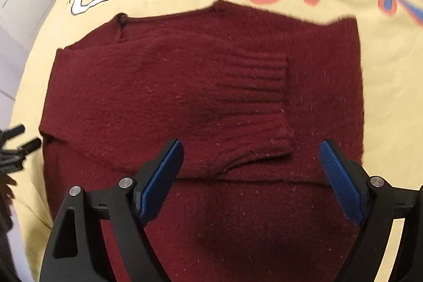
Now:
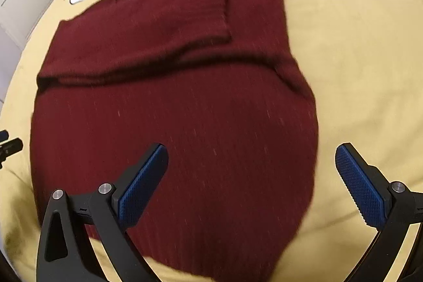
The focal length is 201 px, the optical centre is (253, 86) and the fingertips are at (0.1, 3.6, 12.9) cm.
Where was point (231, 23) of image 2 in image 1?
[292, 118]
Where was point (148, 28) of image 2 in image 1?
[169, 107]
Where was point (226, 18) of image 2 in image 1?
[285, 112]
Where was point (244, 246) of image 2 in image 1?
out of view
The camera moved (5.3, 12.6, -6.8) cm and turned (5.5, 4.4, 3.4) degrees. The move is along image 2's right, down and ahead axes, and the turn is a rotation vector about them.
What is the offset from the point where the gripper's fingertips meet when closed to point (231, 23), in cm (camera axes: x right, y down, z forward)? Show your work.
Same point in image 1: (292, 118)
Lens distortion: small
Corrected for the turn = (292, 118) rotated by (-5.5, -4.4, -3.4) degrees = (279, 136)
Disparity in y = 136 − 23 = 113 px
Pixels from centre = 136 − 86 = 50 px
Depth = (focal length × move down − pixels from centre × move ahead) ÷ disparity = (201 × 12.6 − 50 × (-6.8)) ÷ 113 = (2532.6 − (-340)) ÷ 113 = 2872.6 ÷ 113 = 25.4 cm
Right of the camera ≈ -2.9 cm
Down from the camera ≈ -8.2 cm
From the fingertips = (right, down, depth) − fingertips = (-2.9, -8.2, 25.4) − (0.1, 3.6, 12.9) = (-3.0, -11.8, 12.5) cm
Between the fingers? no
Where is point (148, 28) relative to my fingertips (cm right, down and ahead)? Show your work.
Same point in image 1: (169, 107)
Lens distortion: too large to triangulate
Depth by eye ≈ 24.6 cm
Right of the camera ≈ -14.7 cm
Down from the camera ≈ -8.1 cm
From the fingertips = (right, down, depth) − fingertips = (-14.7, -8.1, 24.6) − (0.1, 3.6, 12.9) = (-14.8, -11.7, 11.7) cm
Between the fingers? no
